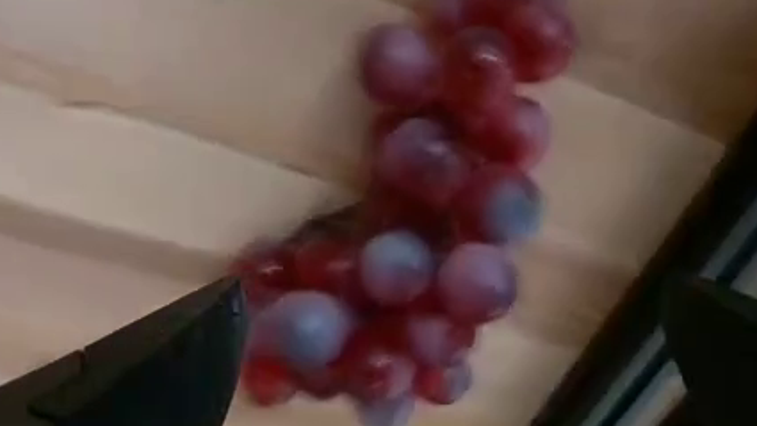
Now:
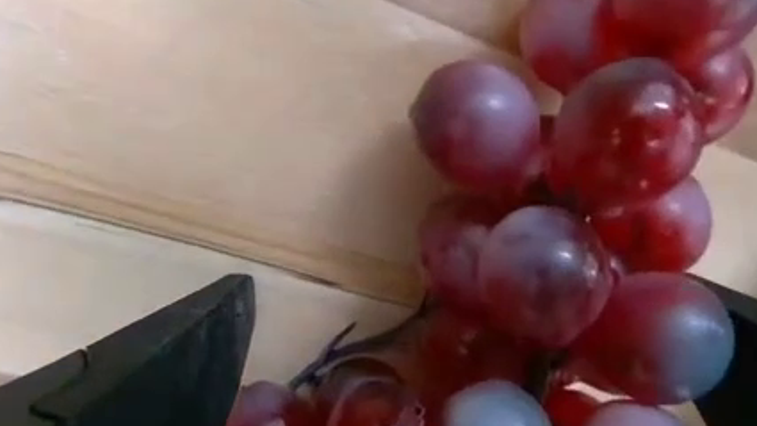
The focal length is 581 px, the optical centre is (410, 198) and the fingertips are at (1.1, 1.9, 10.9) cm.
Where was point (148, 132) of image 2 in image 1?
[191, 70]
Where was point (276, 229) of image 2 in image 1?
[275, 136]
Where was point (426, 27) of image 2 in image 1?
out of view
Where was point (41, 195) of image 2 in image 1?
[125, 106]
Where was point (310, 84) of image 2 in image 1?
[295, 39]
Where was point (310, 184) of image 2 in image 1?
[297, 105]
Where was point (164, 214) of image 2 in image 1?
[202, 122]
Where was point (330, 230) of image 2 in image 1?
[311, 136]
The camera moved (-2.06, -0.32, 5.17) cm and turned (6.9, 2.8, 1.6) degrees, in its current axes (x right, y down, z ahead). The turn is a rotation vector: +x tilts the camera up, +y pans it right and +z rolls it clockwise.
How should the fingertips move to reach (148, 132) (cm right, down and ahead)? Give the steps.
Same point in image 1: (191, 70)
Lens distortion: small, but there's too little parallax to triangulate reliably
Depth by eye: about 9.4 cm
Right of the camera = (x - centre x) * depth / focal length = (148 - 410) * 9.4 / 581 = -4.2 cm
Down from the camera = (y - centre y) * depth / focal length = (132 - 198) * 9.4 / 581 = -1.1 cm
From the fingertips = (right, down, depth) - fingertips = (-4.2, -1.1, 9.4) - (1.1, 1.9, 10.9) = (-5.3, -3.0, -1.5) cm
Between the fingers? no
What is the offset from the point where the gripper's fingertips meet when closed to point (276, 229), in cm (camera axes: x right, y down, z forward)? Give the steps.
Same point in image 1: (275, 136)
Lens distortion: small
Corrected for the turn = (275, 136) rotated by (-6.9, -2.8, -1.6) degrees = (245, 210)
Disparity in x = 245 - 276 = -31 px
Pixels from centre = 245 - 410 = -165 px
Depth = (focal length * move right - pixels from centre * move ahead) / disparity = (581 * (-2.06) - (-165) * 5.17) / (-31) = (-1196.86 - (-853.05)) / (-31) = -343.81 / (-31) = 11.1 cm
Right of the camera = (x - centre x) * depth / focal length = (276 - 410) * 11.1 / 581 = -2.6 cm
Down from the camera = (y - centre y) * depth / focal length = (229 - 198) * 11.1 / 581 = 0.6 cm
From the fingertips = (right, down, depth) - fingertips = (-2.6, 0.6, 11.1) - (1.1, 1.9, 10.9) = (-3.7, -1.3, 0.2) cm
Between the fingers? maybe
